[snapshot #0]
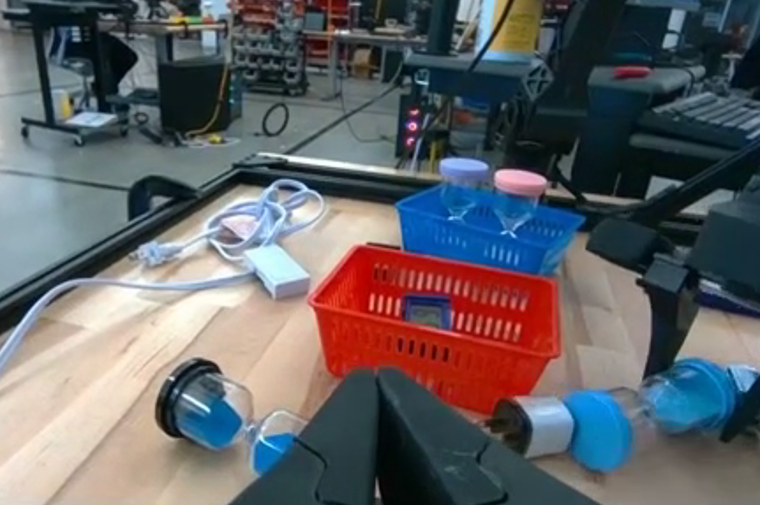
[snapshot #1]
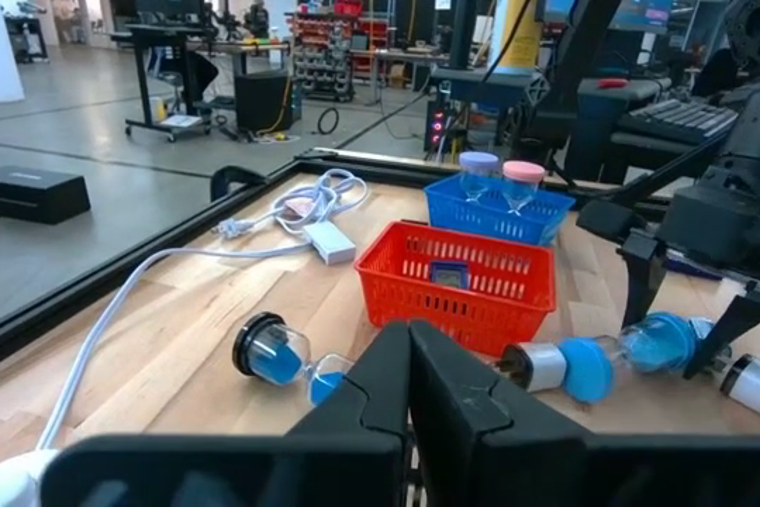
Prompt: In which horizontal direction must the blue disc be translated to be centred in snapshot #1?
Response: Left

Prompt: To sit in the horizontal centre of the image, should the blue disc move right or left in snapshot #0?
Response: Left

